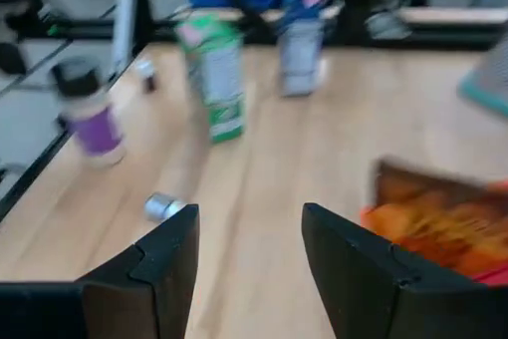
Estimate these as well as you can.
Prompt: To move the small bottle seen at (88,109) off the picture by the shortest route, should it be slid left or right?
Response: left

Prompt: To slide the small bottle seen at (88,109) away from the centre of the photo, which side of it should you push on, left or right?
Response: right

